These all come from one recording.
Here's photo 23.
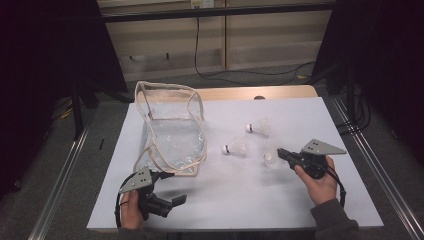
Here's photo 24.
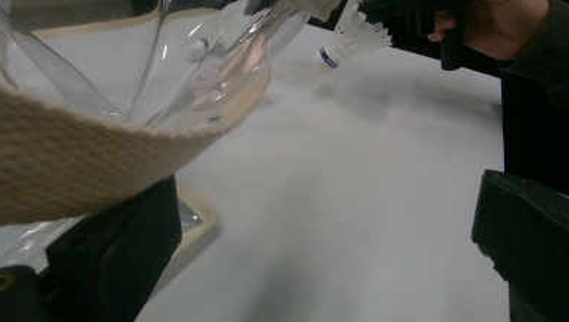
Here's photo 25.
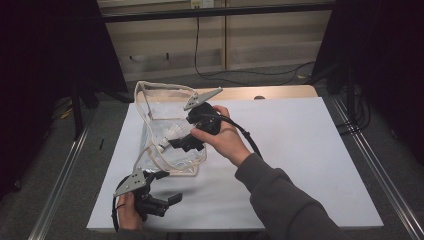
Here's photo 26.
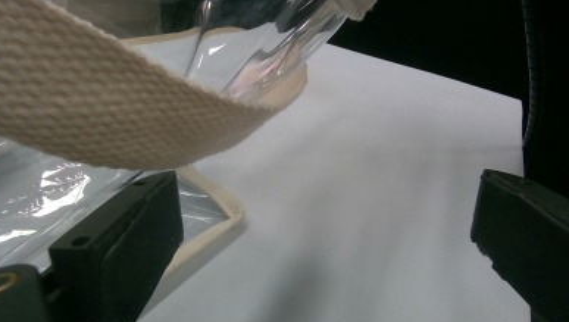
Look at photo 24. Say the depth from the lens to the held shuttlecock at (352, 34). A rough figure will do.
13 inches
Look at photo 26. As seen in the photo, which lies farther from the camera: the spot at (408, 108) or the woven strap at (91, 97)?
The spot at (408, 108)
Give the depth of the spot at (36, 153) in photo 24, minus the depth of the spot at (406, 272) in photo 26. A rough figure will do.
-5 inches
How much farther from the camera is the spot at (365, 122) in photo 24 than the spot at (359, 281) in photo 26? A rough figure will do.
6 inches
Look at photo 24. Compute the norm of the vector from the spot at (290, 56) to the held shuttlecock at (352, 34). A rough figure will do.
5 inches
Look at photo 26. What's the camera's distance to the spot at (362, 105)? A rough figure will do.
15 inches
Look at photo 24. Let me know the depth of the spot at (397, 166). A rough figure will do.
11 inches
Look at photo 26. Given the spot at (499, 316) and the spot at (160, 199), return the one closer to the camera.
The spot at (160, 199)
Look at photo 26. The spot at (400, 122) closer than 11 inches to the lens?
No
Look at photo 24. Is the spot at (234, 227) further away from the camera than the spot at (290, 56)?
No
